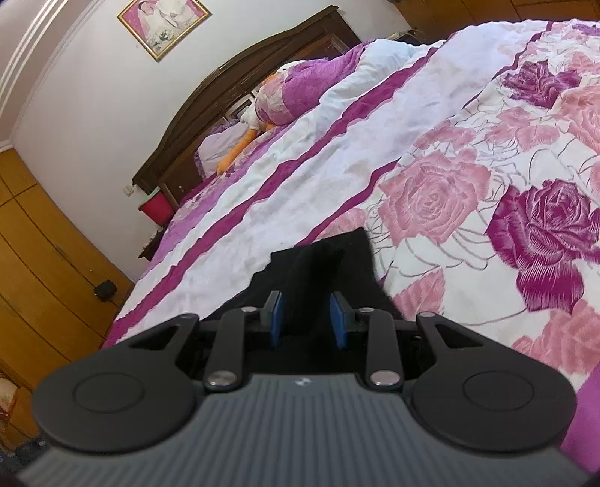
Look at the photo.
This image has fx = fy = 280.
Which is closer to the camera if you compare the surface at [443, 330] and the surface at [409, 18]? surface at [443, 330]
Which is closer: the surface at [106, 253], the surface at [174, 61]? surface at [174, 61]
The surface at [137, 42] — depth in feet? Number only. 5.1
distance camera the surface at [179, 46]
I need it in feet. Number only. 5.4
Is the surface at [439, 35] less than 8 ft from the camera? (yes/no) yes
